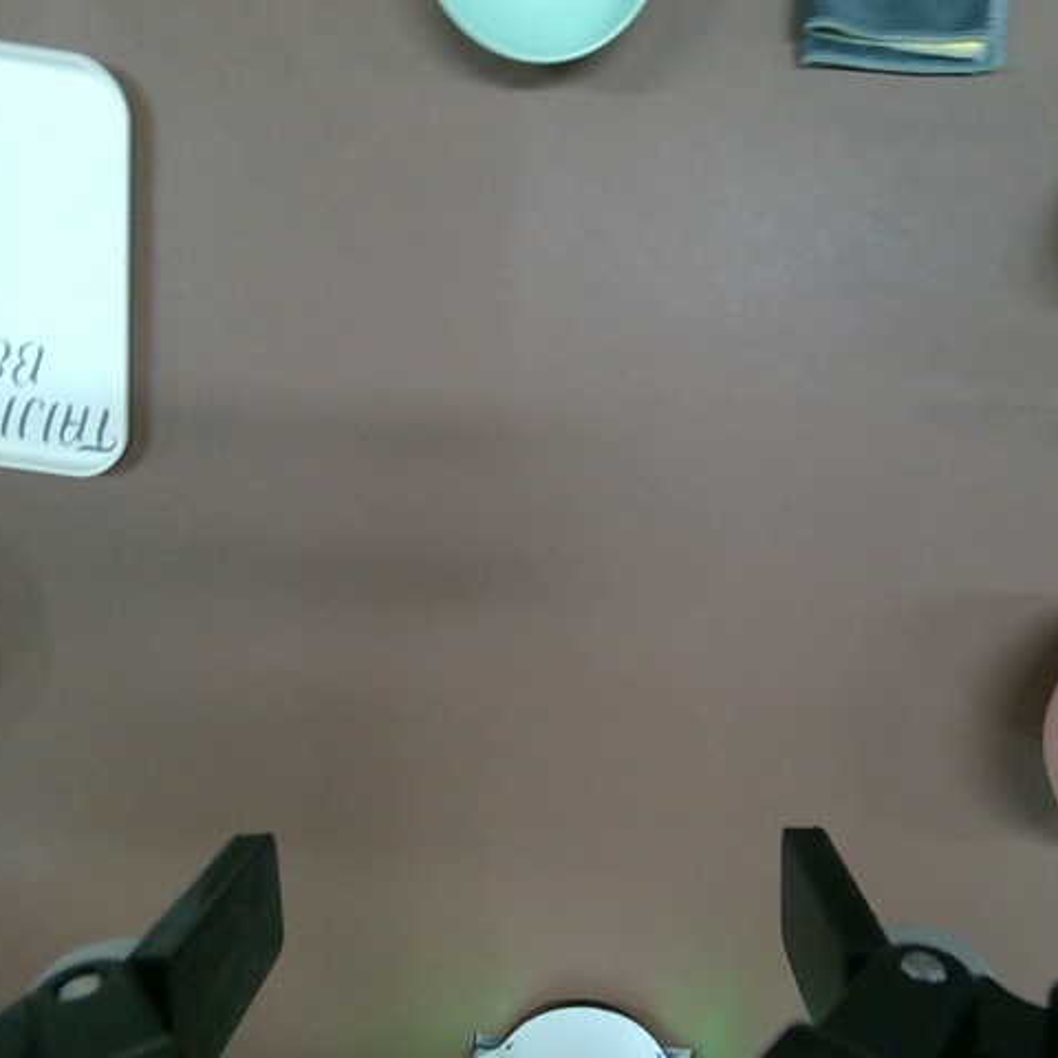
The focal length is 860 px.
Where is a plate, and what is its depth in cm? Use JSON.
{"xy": [527, 31], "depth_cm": 50.4}
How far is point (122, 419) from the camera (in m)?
0.58
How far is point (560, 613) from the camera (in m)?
0.61
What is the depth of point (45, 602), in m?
0.62
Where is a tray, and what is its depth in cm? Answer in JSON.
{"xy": [3, 137], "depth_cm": 53.9}
